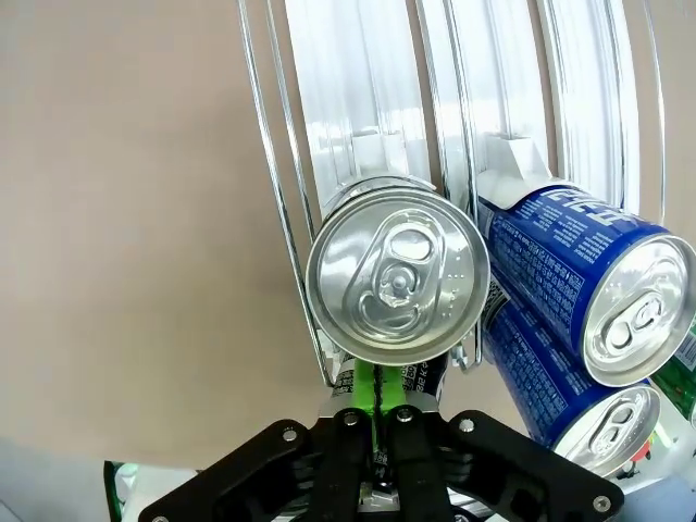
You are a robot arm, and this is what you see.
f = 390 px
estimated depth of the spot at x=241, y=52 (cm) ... 19.4
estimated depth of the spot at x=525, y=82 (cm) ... 19.3
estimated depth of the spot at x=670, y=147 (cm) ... 20.5
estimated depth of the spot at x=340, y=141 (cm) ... 20.7
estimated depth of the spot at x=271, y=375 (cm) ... 27.4
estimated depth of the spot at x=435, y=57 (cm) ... 19.0
